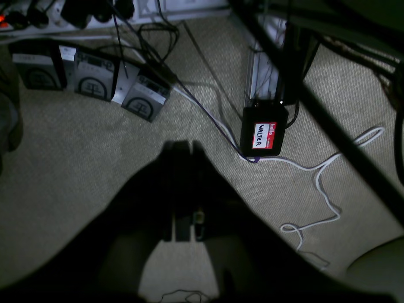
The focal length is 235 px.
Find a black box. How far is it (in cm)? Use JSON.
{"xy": [263, 132], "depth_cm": 59.1}
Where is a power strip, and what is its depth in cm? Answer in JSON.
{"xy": [58, 17], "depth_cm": 43.6}
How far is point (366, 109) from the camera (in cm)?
65.7
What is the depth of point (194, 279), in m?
1.036
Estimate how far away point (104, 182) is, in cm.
78.0
